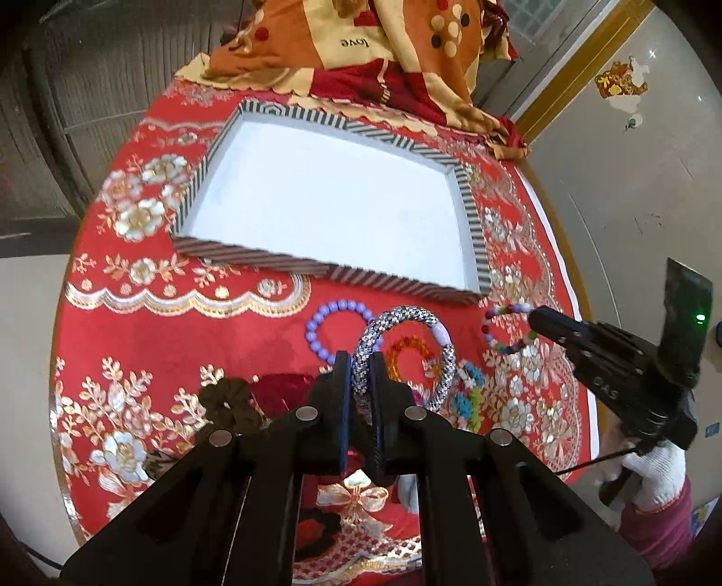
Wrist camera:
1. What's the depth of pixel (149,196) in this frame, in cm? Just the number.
23.2
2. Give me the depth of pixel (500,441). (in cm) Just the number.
6.2
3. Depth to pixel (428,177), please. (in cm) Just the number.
37.9
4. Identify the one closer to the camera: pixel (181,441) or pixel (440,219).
pixel (181,441)
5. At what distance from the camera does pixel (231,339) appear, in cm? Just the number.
21.8
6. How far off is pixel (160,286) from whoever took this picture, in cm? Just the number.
21.0
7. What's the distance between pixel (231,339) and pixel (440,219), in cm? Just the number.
29.1
